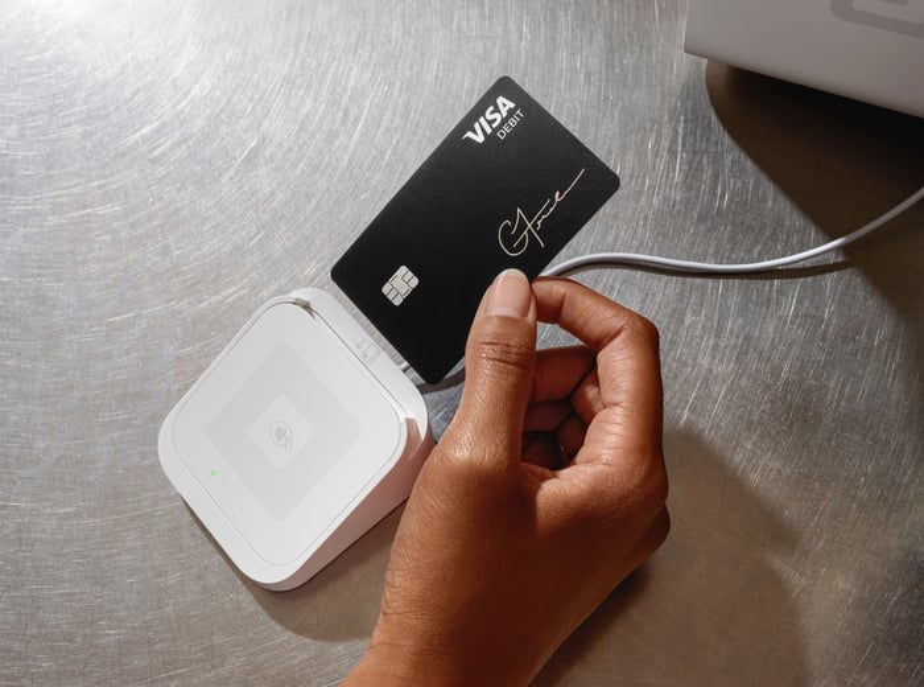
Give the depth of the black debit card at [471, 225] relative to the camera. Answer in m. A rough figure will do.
0.38 m

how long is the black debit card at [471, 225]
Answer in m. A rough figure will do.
0.08 m

